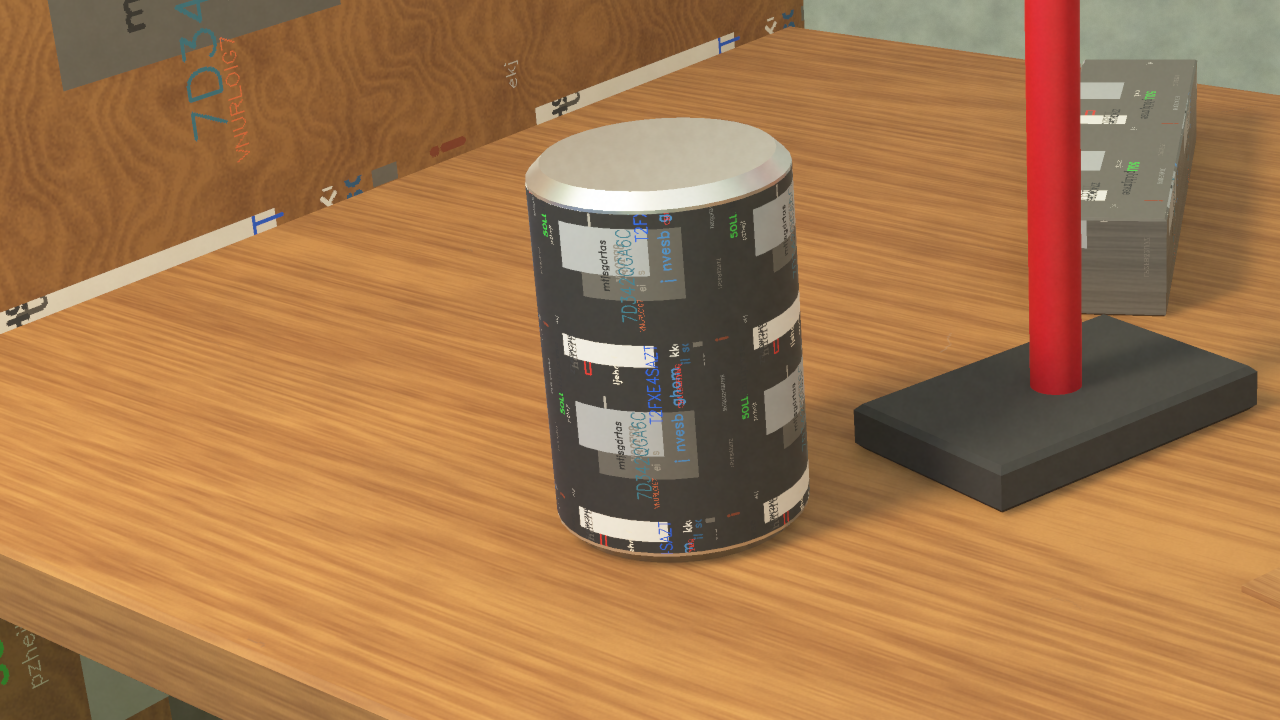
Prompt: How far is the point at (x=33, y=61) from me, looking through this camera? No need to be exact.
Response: Around 34 in

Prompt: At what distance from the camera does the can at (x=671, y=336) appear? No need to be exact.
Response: Around 25 in

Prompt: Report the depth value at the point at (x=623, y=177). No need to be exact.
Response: Around 25 in

